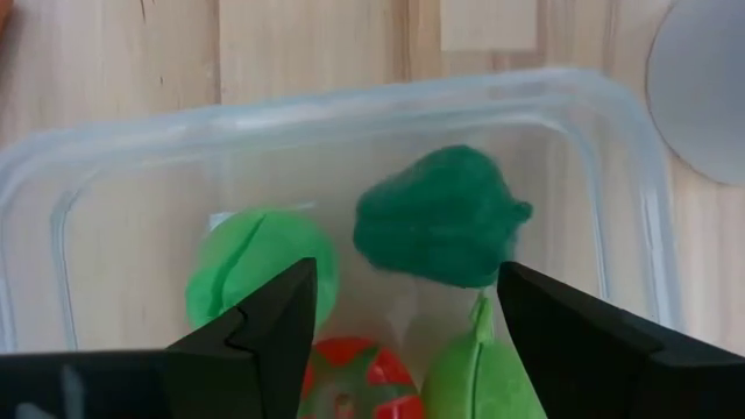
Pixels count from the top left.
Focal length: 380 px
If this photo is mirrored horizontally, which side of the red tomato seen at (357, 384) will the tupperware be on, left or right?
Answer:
Right.
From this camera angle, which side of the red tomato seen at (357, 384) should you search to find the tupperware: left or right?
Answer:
Left.
